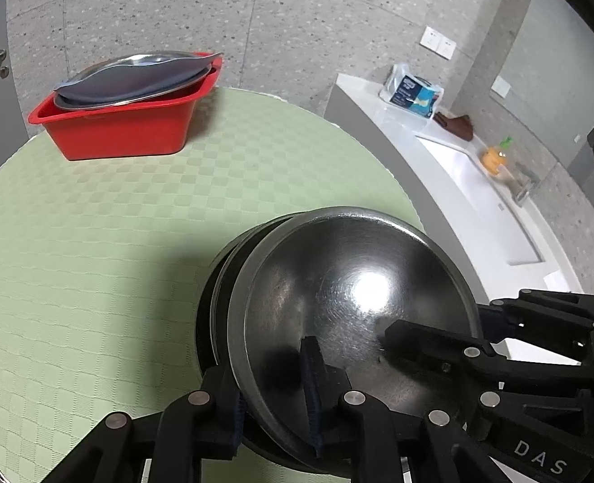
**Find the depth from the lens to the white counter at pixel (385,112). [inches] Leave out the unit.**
36.9

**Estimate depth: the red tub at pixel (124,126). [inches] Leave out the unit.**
10.1

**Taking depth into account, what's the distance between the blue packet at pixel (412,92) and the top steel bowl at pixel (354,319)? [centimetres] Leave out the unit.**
113.1

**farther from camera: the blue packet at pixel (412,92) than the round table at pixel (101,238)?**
yes

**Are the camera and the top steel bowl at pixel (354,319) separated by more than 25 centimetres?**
no

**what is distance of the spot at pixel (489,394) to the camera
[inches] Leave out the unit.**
3.2

